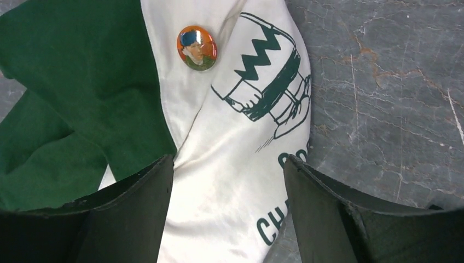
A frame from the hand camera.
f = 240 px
> What is the lateral distance, with direction, from the gripper tips to the printed logo at [268, 83]? [metres] No need to be exact.
right 0.03 meters
> What is the Euclidean distance from the gripper fingertips to the brooch at [197, 47]? [metres] No need to be exact.
0.13 meters
> Test item: indicate whether the lettering at [261, 223] is located left or right of the gripper.
right
> How much farther forward along the approach axis is the printed logo at [268, 83] than the fingertips? [metres] No need to be exact.
0.08 meters
